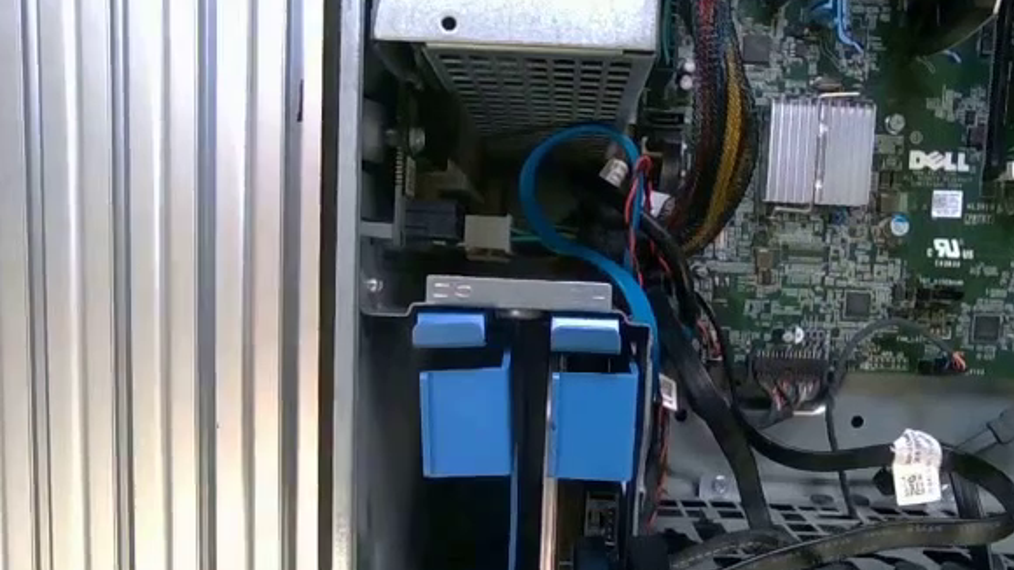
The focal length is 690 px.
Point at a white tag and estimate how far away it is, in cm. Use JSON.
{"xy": [918, 453], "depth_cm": 19.0}
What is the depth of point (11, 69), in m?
0.310
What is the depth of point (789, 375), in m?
0.297
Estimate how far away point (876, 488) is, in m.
0.306
